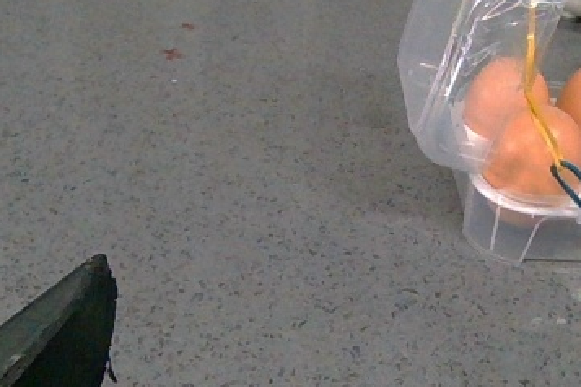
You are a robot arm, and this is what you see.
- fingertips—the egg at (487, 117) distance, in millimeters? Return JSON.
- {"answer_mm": 167}
